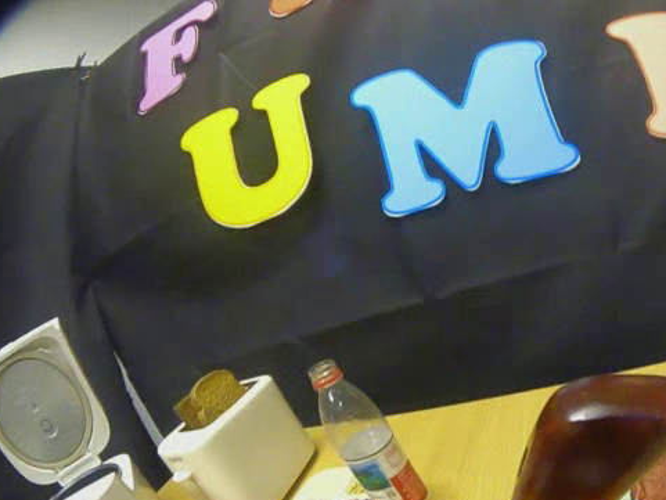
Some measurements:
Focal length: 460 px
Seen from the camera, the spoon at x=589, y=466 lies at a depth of 60 mm.
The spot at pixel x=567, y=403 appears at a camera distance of 65 mm.
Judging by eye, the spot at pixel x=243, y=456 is 564 mm from the camera.
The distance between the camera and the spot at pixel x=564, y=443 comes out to 63 mm.
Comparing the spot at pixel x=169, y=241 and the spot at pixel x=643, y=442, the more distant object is the spot at pixel x=169, y=241.
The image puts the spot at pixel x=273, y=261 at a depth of 915 mm.
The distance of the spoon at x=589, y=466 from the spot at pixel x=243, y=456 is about 599 mm.
